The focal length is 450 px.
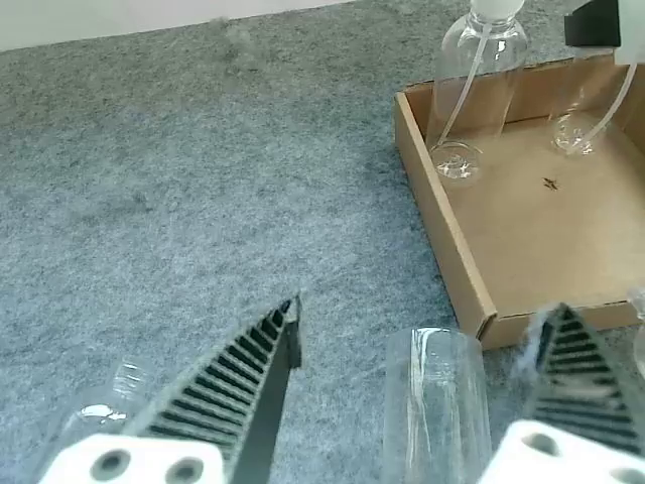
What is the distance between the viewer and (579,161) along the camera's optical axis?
0.280 m

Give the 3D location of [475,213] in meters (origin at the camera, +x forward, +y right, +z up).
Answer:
(0.265, 0.089, 0.016)

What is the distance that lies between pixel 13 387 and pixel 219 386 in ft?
0.628

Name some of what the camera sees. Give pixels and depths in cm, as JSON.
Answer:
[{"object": "uncapped bottle", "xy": [435, 404], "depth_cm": 20.9}, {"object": "cardboard box", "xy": [443, 223], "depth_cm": 21.9}]

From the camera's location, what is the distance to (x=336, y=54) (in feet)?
1.180

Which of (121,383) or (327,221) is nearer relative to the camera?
(121,383)

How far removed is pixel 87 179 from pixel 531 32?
34.7 cm

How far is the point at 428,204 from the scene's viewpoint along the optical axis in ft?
0.787

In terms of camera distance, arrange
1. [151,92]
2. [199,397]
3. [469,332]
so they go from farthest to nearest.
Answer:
[151,92], [469,332], [199,397]

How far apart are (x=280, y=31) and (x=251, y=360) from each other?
344 mm

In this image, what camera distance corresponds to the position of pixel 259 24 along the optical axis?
1.279ft

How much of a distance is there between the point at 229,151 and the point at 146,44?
0.506 feet

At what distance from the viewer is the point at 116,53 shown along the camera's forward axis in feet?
1.243

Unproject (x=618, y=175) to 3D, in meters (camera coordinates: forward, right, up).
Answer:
(0.273, 0.177, 0.039)

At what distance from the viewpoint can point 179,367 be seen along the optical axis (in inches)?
8.90

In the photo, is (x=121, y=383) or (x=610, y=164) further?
(x=610, y=164)

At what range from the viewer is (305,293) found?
244 mm

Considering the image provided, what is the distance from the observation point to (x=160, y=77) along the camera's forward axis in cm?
35.8
